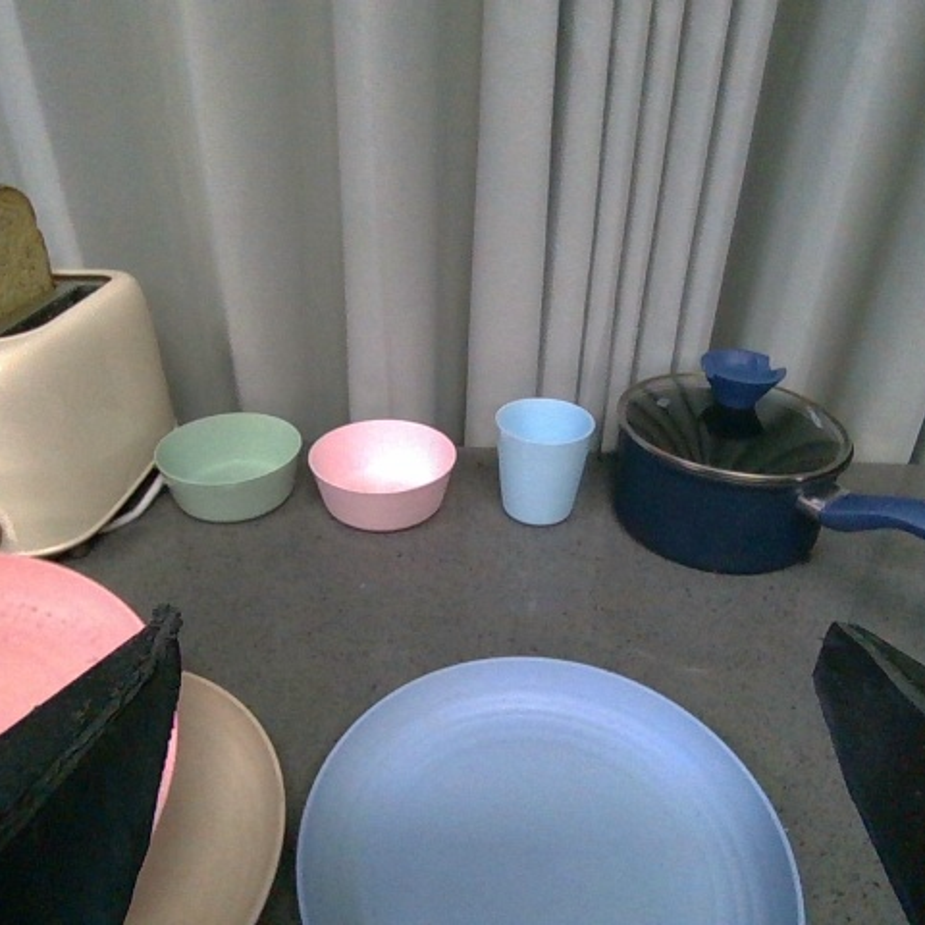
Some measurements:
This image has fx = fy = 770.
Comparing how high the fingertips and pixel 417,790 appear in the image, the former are higher.
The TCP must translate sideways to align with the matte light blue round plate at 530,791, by 4.2 cm right.
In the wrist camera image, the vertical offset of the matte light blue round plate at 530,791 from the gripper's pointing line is 26.2 cm down.
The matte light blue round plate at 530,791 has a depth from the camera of 38.4 cm.
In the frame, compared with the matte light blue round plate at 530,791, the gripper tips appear higher.
